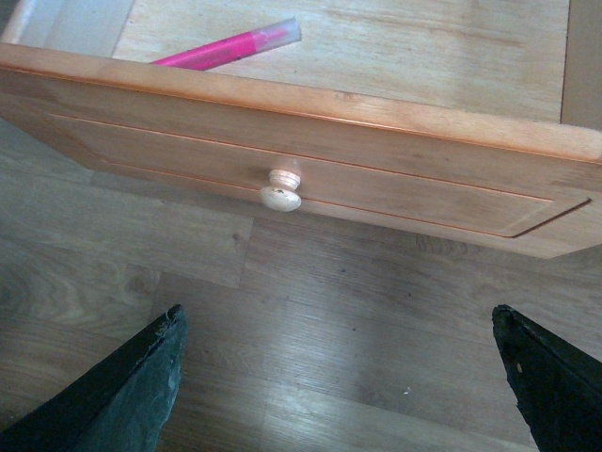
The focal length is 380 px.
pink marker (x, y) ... (230,48)
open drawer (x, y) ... (310,141)
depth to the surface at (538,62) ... 26 cm
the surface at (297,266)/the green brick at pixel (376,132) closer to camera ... No green brick in this image
